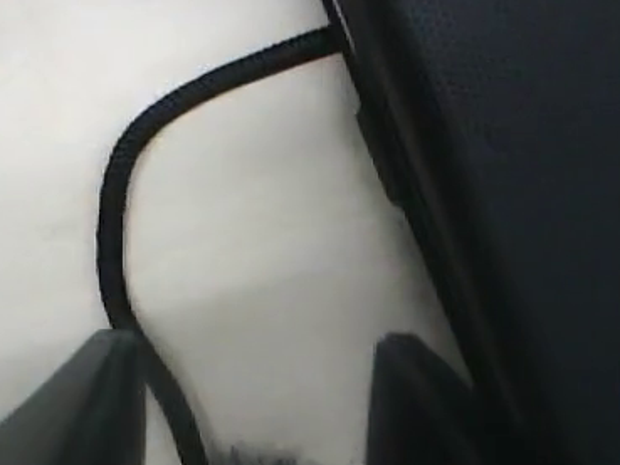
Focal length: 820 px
how far is the surface at (452, 101) from the surface at (392, 279) in real life
I need it in millimeters. Reply in plain English.
roughly 67 mm
Please tell me the depth of the surface at (392, 279) as seen from the camera. I need it in millimeters. Reply in plain English.
Roughly 226 mm.
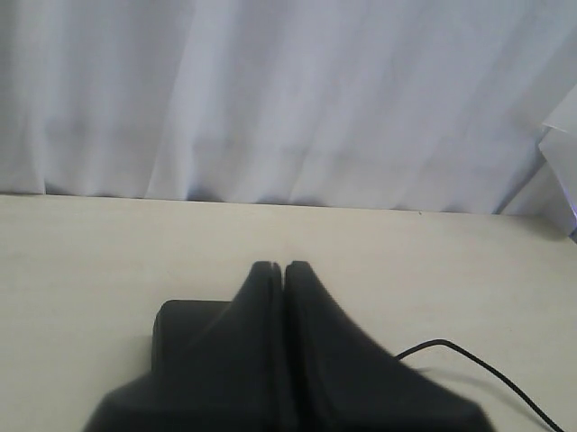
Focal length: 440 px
how far is the surface at (501, 188) from the case at (181, 334) in real life
I need it in millimeters. Reply in plain English.
roughly 809 mm
Please tell me the depth of the case at (181, 334) as seen from the camera. I need it in millimeters. Reply in plain English.
Roughly 432 mm.
